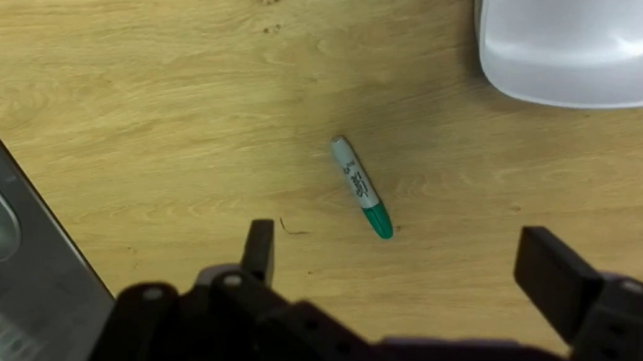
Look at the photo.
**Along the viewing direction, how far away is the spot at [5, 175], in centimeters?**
I'd estimate 51.6 cm.

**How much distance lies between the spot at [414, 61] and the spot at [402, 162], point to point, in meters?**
Straight line: 0.105 m.

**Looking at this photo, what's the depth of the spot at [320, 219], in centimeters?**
Around 51.8 cm.

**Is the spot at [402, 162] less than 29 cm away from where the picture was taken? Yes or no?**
No.

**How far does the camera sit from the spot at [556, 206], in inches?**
Estimated at 19.1 in.

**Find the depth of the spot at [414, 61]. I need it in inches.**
The spot at [414, 61] sits about 15.8 in away.

